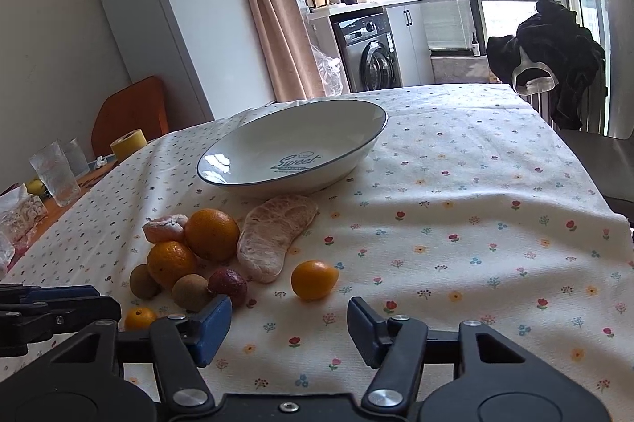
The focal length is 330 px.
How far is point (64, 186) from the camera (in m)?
0.544
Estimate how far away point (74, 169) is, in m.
0.699
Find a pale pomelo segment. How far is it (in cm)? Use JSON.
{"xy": [272, 235], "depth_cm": 24.0}
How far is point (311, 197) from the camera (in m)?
0.290
